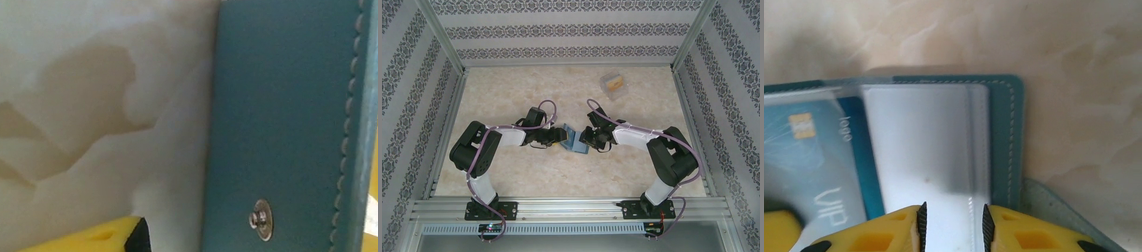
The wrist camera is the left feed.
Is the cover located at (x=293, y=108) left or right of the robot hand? Hmm, right.
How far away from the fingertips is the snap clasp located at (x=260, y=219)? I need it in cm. I estimate 1 cm.
